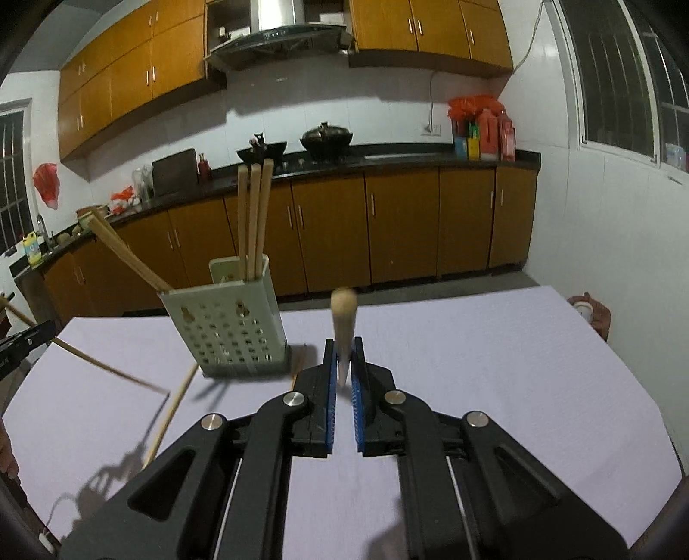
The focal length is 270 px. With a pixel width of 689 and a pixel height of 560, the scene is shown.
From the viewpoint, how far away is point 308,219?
139.9 centimetres

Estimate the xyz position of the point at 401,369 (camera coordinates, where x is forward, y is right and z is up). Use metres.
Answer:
(0.321, 0.074, -0.115)

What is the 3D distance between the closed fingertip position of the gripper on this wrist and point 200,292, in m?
0.199

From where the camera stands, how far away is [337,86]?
1.521m

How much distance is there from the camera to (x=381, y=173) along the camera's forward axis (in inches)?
51.56

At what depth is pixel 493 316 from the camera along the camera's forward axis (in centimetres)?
39.0

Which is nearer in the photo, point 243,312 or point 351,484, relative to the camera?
point 351,484

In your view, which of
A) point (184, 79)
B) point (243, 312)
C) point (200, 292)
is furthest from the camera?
point (184, 79)

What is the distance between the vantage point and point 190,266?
146.1cm

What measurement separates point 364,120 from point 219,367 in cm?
185.9

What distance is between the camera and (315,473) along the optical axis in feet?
0.678

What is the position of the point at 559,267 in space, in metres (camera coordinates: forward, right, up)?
(1.279, 1.364, 0.076)

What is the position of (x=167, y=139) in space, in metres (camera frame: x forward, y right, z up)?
(1.543, -1.406, 1.115)

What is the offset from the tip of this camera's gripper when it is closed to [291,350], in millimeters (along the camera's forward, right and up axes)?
(241, -77, -66)

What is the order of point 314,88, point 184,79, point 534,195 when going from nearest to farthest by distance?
point 184,79 → point 534,195 → point 314,88

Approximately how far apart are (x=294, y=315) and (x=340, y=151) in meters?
1.312

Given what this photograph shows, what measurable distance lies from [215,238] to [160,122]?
4.123ft

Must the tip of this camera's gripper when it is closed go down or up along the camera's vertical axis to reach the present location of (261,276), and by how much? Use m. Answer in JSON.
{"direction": "up", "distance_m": 0.040}

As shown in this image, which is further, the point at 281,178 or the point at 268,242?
the point at 268,242

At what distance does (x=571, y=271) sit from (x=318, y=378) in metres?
1.753

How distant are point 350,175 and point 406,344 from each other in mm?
1136

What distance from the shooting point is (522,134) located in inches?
53.23

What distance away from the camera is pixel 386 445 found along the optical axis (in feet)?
0.207

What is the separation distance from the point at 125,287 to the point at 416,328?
2049 millimetres

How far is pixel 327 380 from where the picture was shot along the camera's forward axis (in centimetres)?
8.8

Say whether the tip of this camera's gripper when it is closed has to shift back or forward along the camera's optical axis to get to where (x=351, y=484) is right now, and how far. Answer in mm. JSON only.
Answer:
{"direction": "forward", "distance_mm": 65}

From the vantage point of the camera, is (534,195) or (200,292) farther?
(534,195)
